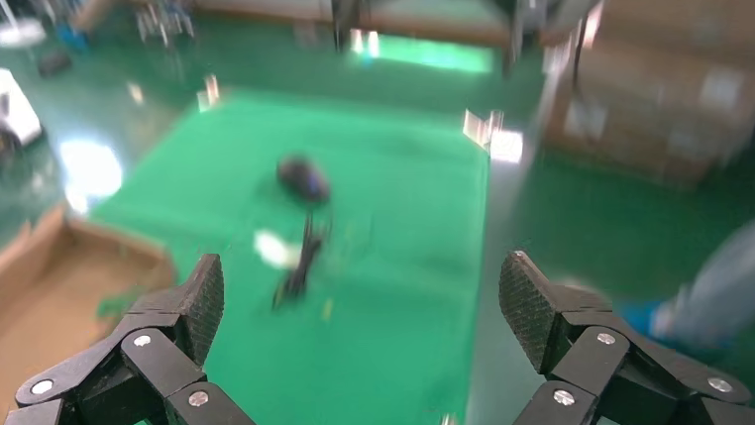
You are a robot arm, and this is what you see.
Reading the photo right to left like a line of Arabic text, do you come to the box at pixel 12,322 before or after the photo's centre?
after
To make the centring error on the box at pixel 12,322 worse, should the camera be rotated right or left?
right
